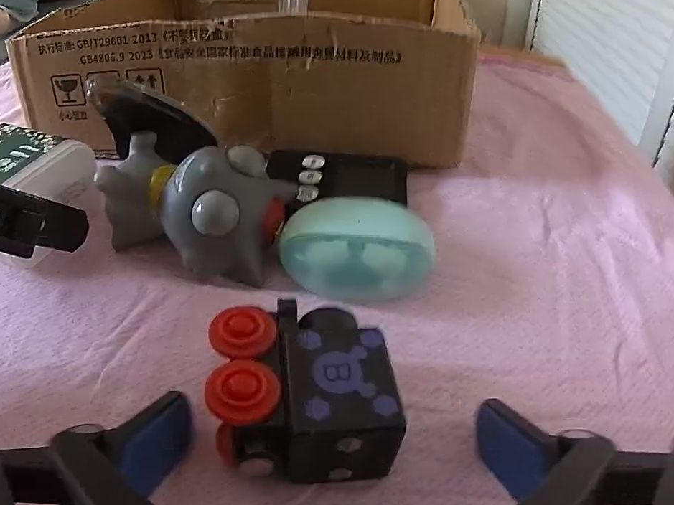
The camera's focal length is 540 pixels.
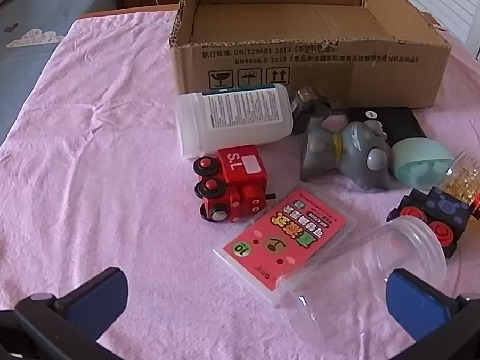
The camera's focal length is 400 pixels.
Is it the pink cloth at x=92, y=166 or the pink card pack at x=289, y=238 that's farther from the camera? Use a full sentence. Of the pink cloth at x=92, y=166 and the pink card pack at x=289, y=238, the more remote from the camera is the pink cloth.
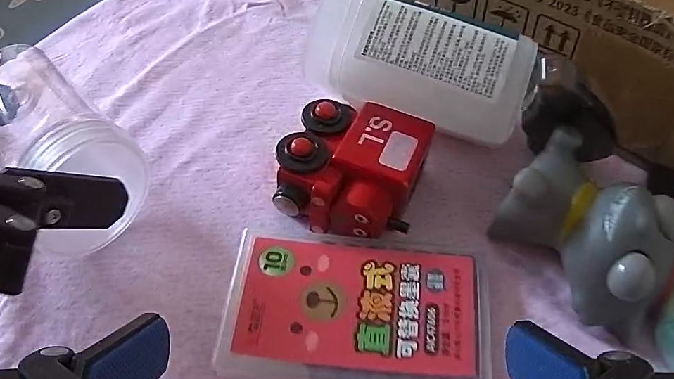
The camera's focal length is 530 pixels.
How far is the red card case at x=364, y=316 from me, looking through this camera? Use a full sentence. The range from the camera to the red card case at x=364, y=316 is 0.165m.
